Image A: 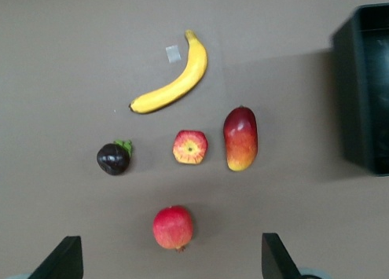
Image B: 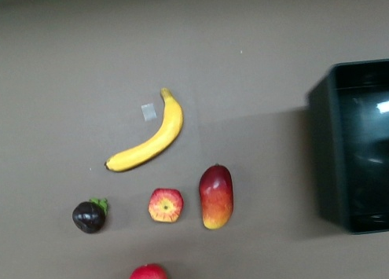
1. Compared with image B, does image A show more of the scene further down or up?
down
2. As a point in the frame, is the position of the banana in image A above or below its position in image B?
above
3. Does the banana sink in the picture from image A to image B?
yes
